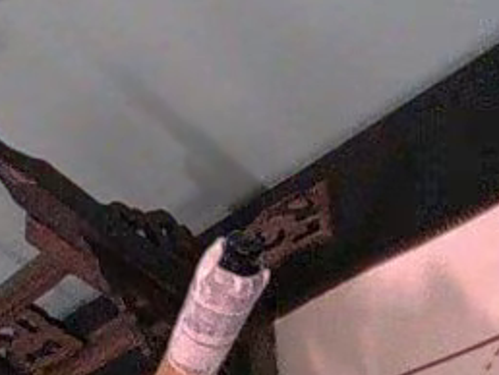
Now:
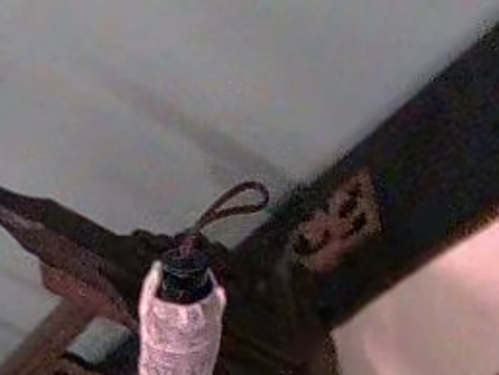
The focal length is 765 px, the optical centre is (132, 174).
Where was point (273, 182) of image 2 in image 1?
[238, 181]
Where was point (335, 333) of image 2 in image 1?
[277, 321]
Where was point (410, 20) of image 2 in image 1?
[385, 52]
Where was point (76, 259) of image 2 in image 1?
[60, 219]
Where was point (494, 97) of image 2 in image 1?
[448, 132]
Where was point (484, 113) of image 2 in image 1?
[437, 145]
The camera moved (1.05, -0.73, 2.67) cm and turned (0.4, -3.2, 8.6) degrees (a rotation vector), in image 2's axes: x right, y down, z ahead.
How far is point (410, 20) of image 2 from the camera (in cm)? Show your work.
Same point in image 1: (385, 52)
Lens distortion: small
With the camera's turn undone = (385, 52) rotated by (-0.4, 3.2, -8.6) degrees = (412, 15)
Parallax in y = 15 - 20 = -5 px, too small to triangulate
Estimated depth ≈ 32.1 cm
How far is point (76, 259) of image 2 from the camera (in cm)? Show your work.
Same point in image 1: (60, 219)
Lens distortion: small
With the camera's turn undone = (60, 219) rotated by (-0.4, 3.2, -8.6) degrees = (111, 231)
Parallax in x = 111 - 76 = 35 px
Pixels from centre = 111 - 132 = -21 px
Depth = (focal length × move right - pixels from centre × move ahead) / parallax = (765 × 1.05 - (-21) × 2.67) / 35 = (803.25 - (-56.07)) / 35 = 859.32 / 35 = 24.6 cm
